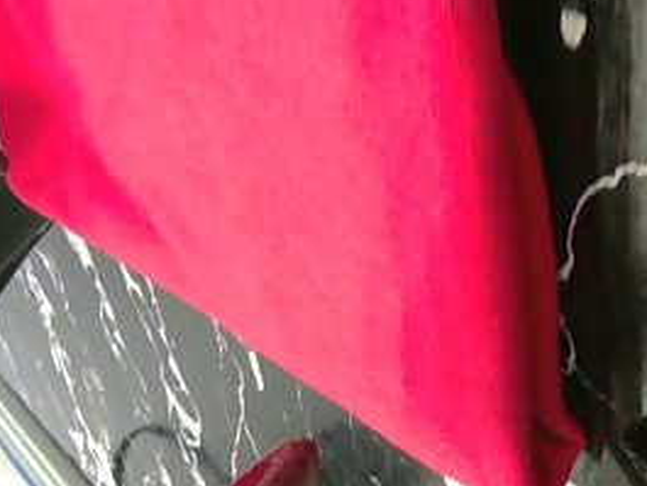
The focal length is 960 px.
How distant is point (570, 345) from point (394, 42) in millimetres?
53

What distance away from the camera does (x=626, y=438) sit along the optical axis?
0.14m

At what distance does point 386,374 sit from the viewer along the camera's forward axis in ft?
0.55

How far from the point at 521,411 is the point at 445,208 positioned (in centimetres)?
3.2

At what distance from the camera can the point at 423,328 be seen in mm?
149

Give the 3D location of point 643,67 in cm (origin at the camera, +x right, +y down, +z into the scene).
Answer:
(3.9, -2.2, 11.6)

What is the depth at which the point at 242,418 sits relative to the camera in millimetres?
283

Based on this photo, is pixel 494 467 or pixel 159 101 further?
pixel 159 101

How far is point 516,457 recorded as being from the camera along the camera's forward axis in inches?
5.57

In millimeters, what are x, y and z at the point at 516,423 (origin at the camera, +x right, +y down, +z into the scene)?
(29, 27, 139)

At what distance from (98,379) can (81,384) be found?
3.2cm

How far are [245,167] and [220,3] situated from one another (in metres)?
0.03

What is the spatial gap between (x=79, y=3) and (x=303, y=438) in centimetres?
11.6

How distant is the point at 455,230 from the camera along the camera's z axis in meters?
0.13

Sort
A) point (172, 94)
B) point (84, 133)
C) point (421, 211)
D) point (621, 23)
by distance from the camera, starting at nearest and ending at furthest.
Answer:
1. point (621, 23)
2. point (421, 211)
3. point (172, 94)
4. point (84, 133)

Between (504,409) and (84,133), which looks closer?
(504,409)

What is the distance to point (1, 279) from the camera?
339 millimetres

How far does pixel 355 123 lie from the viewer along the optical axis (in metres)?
0.15

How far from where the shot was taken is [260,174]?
0.601ft

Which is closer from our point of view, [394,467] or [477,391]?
[477,391]

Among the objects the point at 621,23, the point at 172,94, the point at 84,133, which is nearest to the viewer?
the point at 621,23

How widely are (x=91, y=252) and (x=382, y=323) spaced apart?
0.21 meters

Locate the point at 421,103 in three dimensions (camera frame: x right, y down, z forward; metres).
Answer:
(0.013, -0.018, 0.130)
